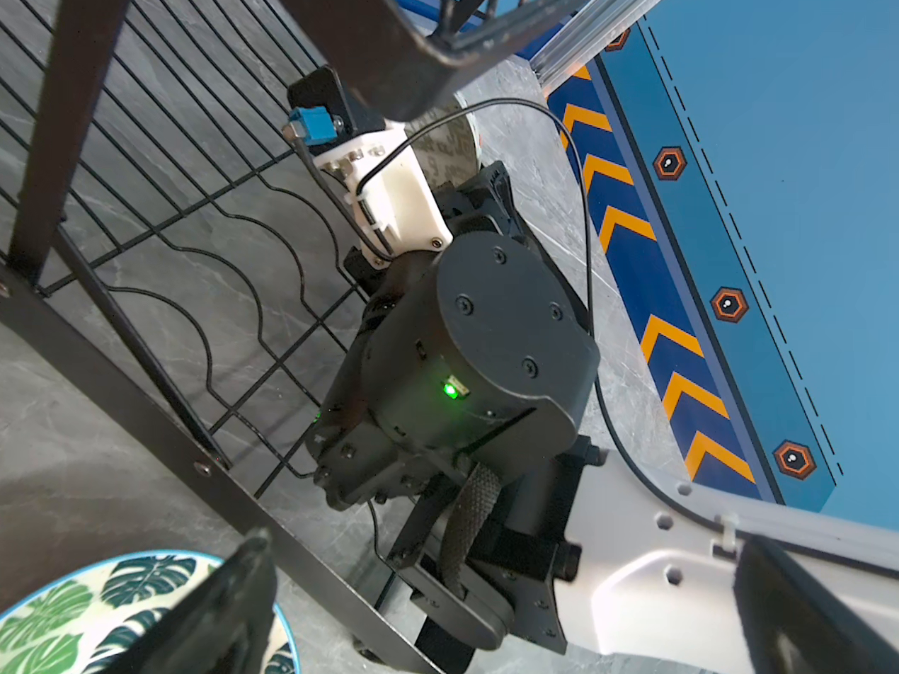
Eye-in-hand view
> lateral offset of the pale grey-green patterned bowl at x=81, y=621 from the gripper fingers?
0.166 meters to the left
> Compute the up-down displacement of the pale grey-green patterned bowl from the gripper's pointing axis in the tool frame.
0.100 meters down
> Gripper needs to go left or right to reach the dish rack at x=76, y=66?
Left
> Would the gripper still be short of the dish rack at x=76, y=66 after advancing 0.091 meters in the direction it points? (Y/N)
N
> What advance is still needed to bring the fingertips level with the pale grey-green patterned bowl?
0.048 meters
